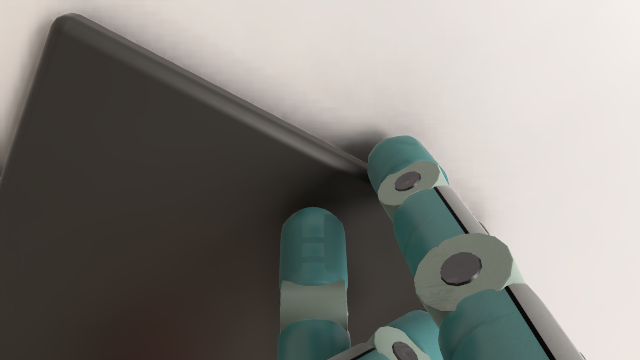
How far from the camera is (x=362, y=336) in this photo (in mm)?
162

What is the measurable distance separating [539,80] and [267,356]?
12.6 cm

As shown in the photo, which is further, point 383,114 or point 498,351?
point 383,114

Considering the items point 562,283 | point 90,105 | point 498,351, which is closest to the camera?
point 498,351

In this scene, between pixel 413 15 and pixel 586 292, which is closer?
pixel 413 15

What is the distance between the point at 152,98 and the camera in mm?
121

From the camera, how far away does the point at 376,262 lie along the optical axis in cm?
14.9

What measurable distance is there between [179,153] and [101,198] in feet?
0.088

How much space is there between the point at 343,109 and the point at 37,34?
8.5 centimetres

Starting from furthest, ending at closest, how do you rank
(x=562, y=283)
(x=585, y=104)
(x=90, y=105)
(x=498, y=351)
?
1. (x=562, y=283)
2. (x=585, y=104)
3. (x=90, y=105)
4. (x=498, y=351)

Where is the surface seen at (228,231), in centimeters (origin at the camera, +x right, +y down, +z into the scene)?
(-2.7, 1.5, 14.0)

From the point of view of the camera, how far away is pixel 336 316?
0.367ft

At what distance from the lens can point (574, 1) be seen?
130 millimetres

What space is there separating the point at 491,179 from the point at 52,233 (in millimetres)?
136

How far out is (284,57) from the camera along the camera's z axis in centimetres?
13.1

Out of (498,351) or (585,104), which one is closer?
(498,351)

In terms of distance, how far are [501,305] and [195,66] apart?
0.100 m

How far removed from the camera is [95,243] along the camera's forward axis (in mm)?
139

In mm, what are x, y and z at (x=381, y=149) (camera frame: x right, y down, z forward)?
(17, -8, 128)

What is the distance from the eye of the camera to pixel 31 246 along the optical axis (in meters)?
0.137

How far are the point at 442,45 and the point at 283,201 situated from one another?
0.064 meters

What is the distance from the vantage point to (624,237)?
0.167m

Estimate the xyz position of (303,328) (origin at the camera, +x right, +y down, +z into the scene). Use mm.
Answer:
(-4, 34, 108)
